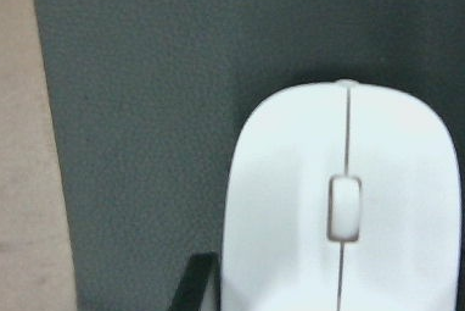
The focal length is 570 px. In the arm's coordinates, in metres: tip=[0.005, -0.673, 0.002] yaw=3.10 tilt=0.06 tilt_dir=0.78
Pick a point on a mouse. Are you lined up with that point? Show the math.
Mouse: pixel (341, 207)
Spot straight below the gripper: (335, 278)
Error right in the image ≈ 0.001 m
Error up in the image ≈ 0.030 m
Image right, in the arm's axes = (cos(yaw), sin(yaw)) = (cos(3.10), sin(3.10)) = (-0.999, 0.042)
Image up, in the arm's axes = (-sin(yaw), cos(yaw)) = (-0.042, -0.999)
Move = error right × image right + error up × image up = 0.001 × (-0.999, 0.042) + 0.030 × (-0.042, -0.999) = (-0.002, -0.030) m
Target = tip + move = (0.005, -0.673) + (-0.002, -0.030) = (0.003, -0.703) m
Distance to move = √((-0.002)² + (-0.030)²) = 0.030 m
Lined up (within 0.02 m)? 0.030 ≥ 0.02, so no
